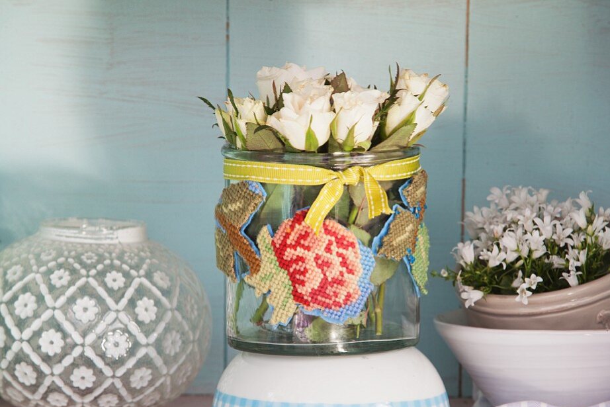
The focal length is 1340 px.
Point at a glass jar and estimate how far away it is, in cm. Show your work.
Location: (322, 269)
Edge pixels: (319, 355), (331, 153)
Apparent size = √((331 - 319)² + (355 - 153)²) = 202 px
Actual size ≈ 12.6 cm
Distance from the camera = focal length × actual size / apparent size = 1340 × 12.6 / 202 = 83.6 cm
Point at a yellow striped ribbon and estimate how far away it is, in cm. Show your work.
Location: (326, 181)
Edge pixels: (225, 177), (416, 171)
Apparent size = √((416 - 225)² + (177 - 171)²) = 191 px
Actual size ≈ 11.7 cm
Distance from the camera = focal length × actual size / apparent size = 1340 × 11.7 / 191 = 82.1 cm
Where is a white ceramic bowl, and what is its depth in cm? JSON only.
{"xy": [569, 357], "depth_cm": 87.6}
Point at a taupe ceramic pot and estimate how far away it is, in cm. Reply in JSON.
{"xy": [603, 292], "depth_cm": 87.6}
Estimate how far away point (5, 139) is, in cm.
102.9
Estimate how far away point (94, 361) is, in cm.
90.4
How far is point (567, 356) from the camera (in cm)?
87.6
